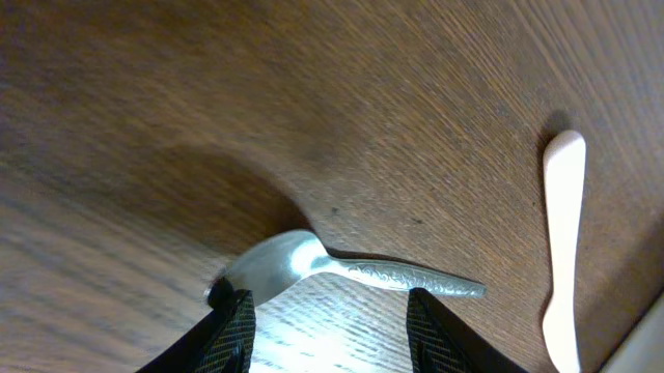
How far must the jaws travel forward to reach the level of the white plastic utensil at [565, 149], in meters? Around 0.065 meters.
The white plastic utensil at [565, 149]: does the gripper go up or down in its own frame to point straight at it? Up.
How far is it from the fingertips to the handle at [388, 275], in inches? Around 1.7 inches.
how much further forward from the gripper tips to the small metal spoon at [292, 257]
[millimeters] Around 20 millimeters.
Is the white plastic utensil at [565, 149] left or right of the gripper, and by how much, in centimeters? 10.0 centimeters right.
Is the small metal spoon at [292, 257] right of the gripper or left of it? Left.
